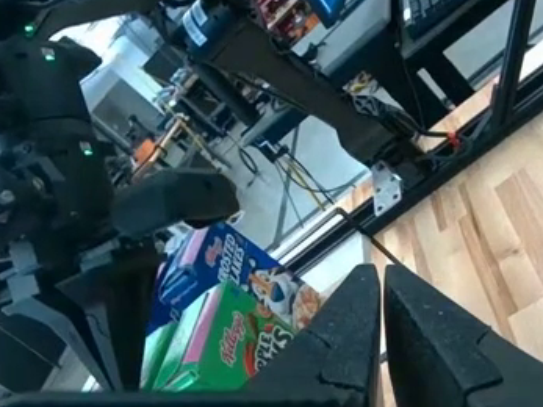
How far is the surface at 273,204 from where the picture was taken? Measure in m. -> Around 3.91 meters.
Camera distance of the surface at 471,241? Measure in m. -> Around 0.57 meters.
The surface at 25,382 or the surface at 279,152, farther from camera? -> The surface at 25,382.
